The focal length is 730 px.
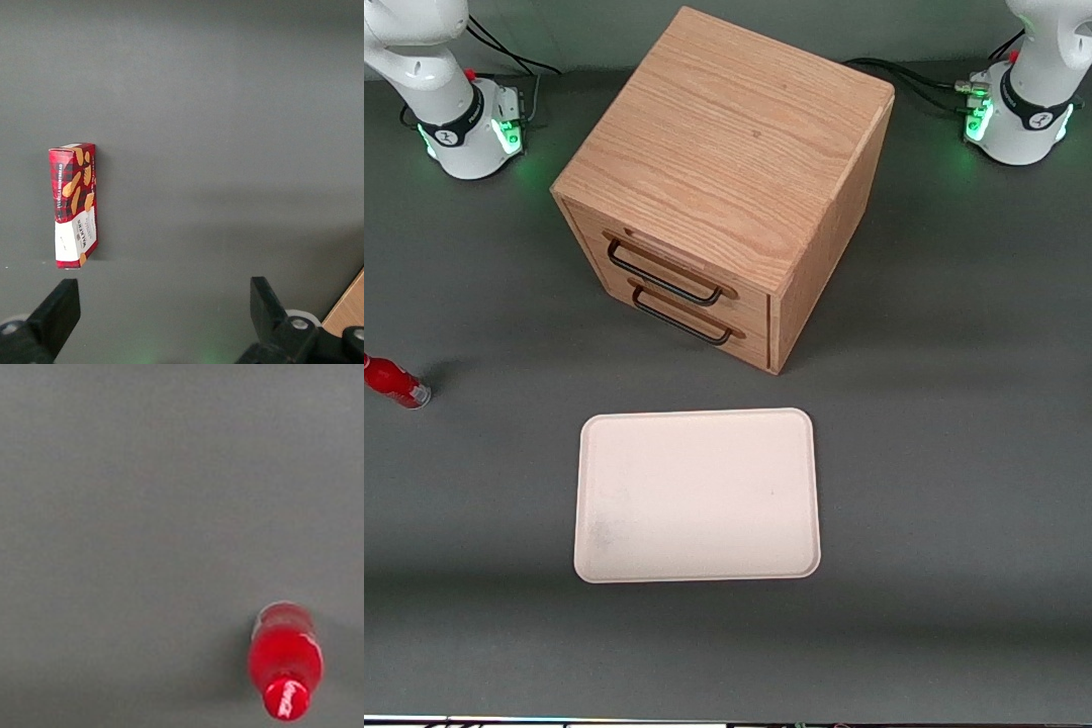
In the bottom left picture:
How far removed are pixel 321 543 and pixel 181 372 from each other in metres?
0.18

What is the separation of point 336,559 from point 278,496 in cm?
7.2

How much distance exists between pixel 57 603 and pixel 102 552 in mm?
59

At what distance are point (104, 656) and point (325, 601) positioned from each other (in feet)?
0.64

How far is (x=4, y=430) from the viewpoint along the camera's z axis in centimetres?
62.0

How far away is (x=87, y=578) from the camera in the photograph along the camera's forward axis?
624 mm

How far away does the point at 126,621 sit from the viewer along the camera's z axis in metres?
0.62

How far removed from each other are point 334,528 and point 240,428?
0.373ft

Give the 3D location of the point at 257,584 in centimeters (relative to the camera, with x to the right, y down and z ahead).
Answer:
(6.4, 3.2, 60.8)

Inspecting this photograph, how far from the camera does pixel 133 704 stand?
0.63m

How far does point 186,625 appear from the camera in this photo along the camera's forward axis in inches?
24.35

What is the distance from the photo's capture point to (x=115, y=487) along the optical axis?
614 mm

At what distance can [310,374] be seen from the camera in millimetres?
585

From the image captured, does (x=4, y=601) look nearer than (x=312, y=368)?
No

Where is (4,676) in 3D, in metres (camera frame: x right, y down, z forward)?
(-0.152, 0.113, 0.642)

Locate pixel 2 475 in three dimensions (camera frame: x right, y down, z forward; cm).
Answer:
(-15.0, -6.0, 62.4)

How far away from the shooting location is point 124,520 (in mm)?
616

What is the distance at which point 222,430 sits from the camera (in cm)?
59.8

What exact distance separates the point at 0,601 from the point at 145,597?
0.410 feet
